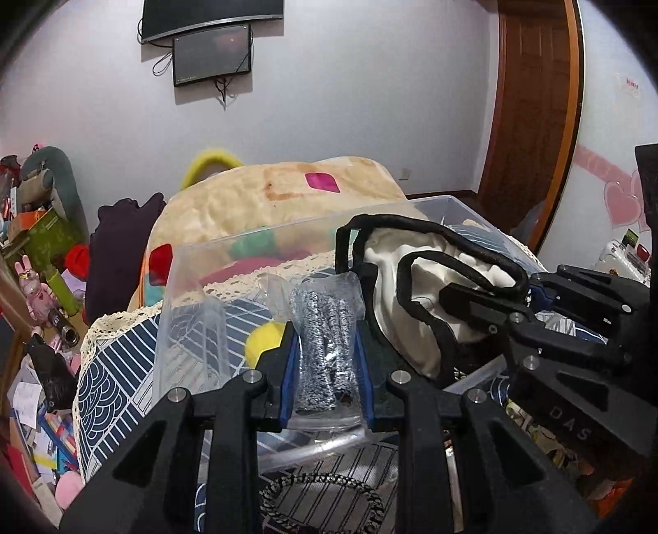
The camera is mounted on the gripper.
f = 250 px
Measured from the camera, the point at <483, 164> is 183.2 cm away.
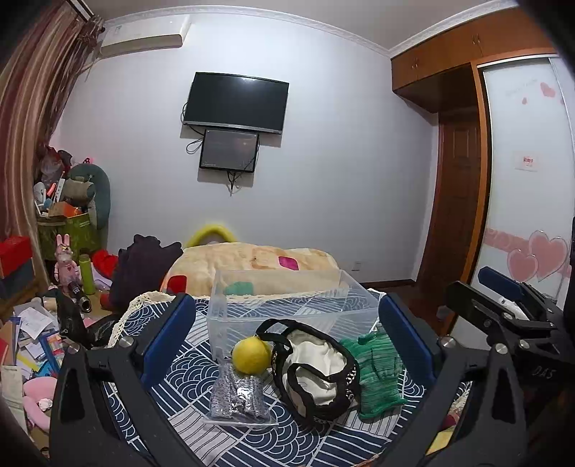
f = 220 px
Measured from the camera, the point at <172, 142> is 137.1 cm away.
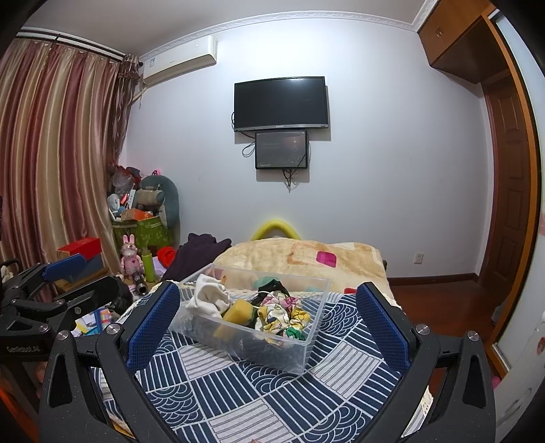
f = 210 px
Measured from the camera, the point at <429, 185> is 132.9 cm away.
